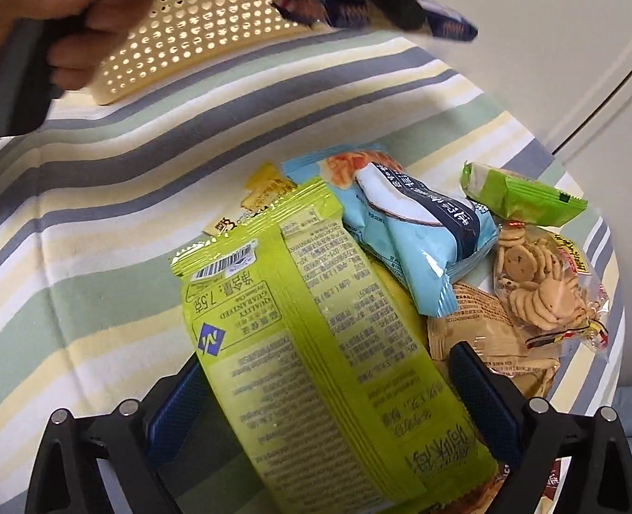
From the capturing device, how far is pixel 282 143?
184 millimetres

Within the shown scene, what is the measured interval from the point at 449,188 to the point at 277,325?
0.521 feet

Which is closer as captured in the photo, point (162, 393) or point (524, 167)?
point (162, 393)

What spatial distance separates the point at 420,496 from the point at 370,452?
0.025 m

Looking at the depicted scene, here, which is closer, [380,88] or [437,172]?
[437,172]

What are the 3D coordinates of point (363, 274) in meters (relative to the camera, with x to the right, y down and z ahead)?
(0.017, 0.006, 0.100)

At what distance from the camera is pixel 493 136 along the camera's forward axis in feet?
0.703

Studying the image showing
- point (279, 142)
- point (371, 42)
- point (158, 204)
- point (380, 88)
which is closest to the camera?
point (158, 204)

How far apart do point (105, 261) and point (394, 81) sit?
27.0cm

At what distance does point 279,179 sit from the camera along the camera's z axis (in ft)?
0.537

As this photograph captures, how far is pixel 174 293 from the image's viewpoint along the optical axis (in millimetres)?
138

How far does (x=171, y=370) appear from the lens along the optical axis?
11.8 centimetres

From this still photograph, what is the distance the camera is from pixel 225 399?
0.285 feet

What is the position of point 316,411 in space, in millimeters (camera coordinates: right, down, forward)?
(0, 49, 82)

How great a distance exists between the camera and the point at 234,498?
95 mm

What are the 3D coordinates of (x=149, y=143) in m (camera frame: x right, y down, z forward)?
(-0.122, -0.082, 0.172)

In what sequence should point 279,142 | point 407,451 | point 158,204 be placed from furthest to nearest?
point 279,142 → point 158,204 → point 407,451

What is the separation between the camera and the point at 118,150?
0.545 ft

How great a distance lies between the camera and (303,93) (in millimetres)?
205

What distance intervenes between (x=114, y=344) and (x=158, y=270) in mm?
49

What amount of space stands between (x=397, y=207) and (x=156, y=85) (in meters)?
0.236

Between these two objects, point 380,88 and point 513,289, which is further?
point 380,88

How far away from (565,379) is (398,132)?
0.773ft
